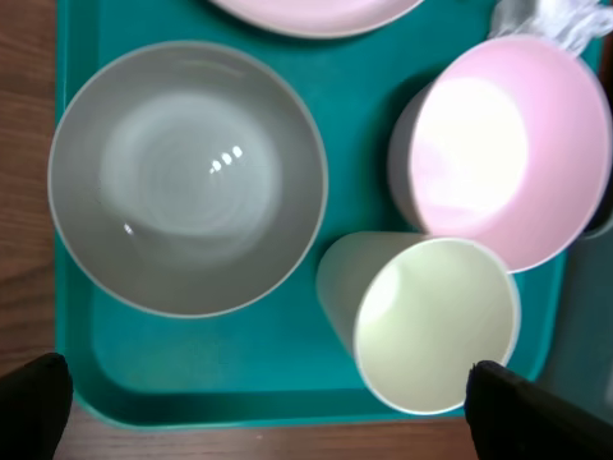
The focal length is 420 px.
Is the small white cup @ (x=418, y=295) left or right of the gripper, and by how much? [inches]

That's 3 in right.

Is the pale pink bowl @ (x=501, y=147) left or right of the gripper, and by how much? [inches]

That's 6 in right.

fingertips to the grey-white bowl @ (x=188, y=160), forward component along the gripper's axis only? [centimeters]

The grey-white bowl @ (x=188, y=160) is 14 cm ahead.

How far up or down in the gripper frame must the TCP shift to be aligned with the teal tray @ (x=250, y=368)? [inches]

The gripper should go 4 in down.

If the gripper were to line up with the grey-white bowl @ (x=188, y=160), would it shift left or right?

Easy: left.

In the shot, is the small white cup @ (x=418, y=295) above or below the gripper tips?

The small white cup @ (x=418, y=295) appears above the gripper tips in the shot.

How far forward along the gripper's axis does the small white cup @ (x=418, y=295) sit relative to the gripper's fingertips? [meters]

Looks like 0.12 m.

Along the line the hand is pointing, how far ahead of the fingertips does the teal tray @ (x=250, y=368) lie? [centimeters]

Something like 12 cm.

